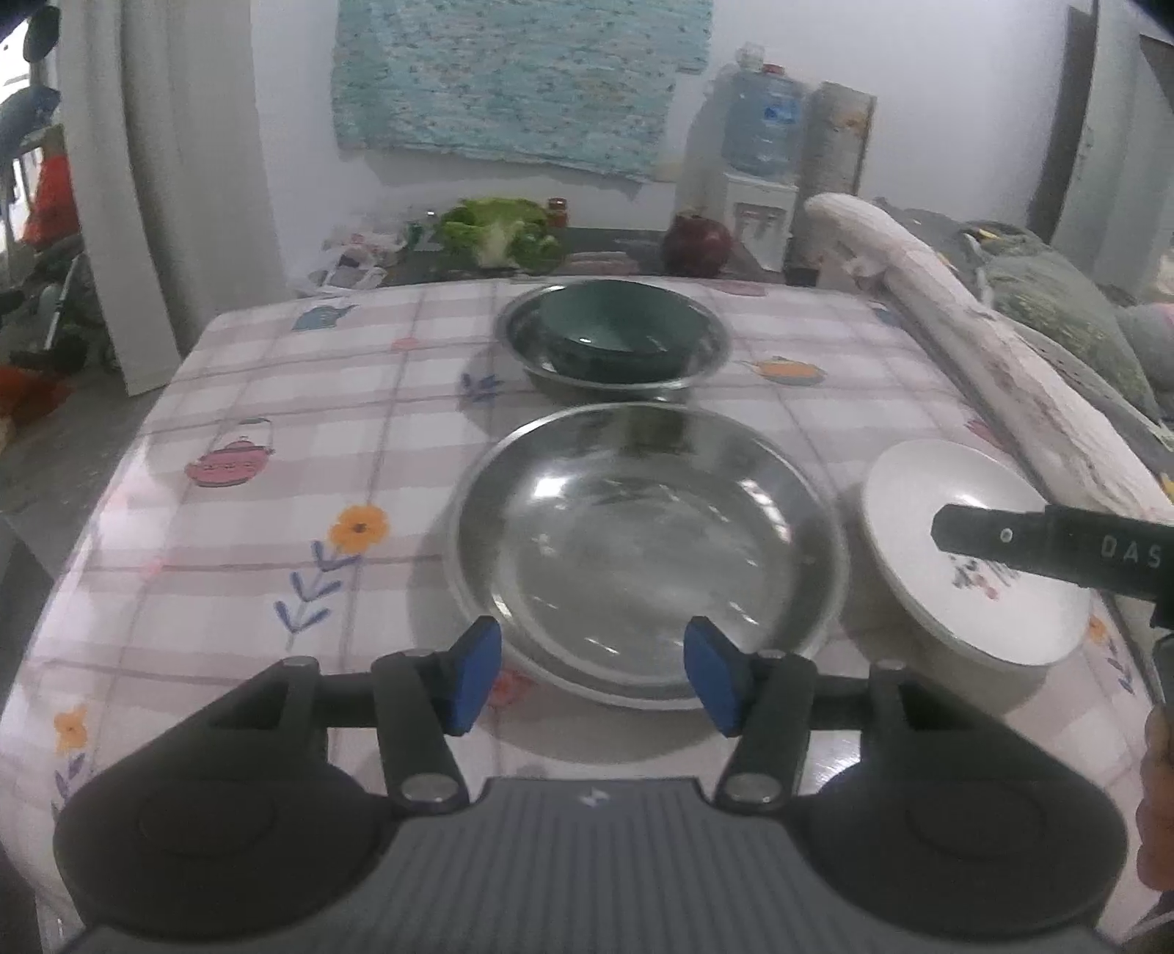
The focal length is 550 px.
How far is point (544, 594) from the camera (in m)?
0.27
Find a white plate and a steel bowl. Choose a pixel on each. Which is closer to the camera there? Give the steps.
White plate: at (996, 614), depth: about 25.5 cm
Steel bowl: at (605, 525), depth: about 30.1 cm
Depths: 25.5 < 30.1
Closer to the camera: white plate
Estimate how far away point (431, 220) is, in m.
1.74
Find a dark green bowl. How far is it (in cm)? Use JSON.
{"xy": [633, 323], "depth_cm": 38.5}
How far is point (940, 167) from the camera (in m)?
1.64
